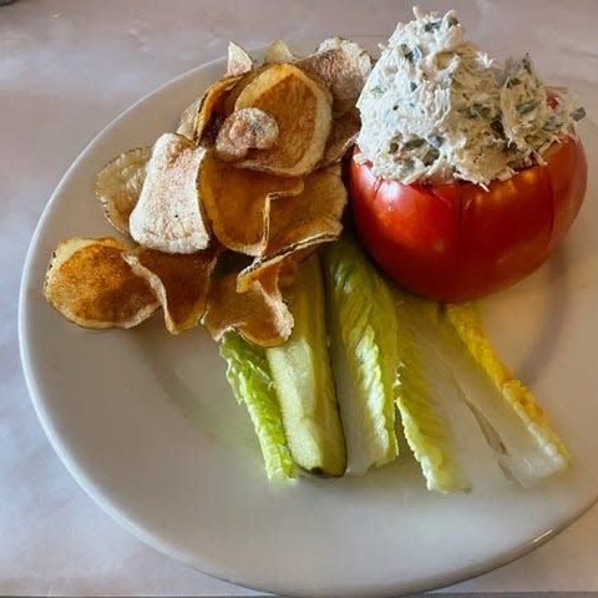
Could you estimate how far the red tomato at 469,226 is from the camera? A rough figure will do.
roughly 0.46 meters
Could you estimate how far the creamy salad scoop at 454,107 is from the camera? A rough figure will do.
roughly 0.45 meters
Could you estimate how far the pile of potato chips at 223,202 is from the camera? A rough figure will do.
roughly 0.49 meters
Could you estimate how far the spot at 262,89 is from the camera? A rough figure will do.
roughly 0.50 meters
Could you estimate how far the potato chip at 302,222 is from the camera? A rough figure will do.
roughly 0.49 meters
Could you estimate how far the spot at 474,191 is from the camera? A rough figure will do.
roughly 0.45 meters
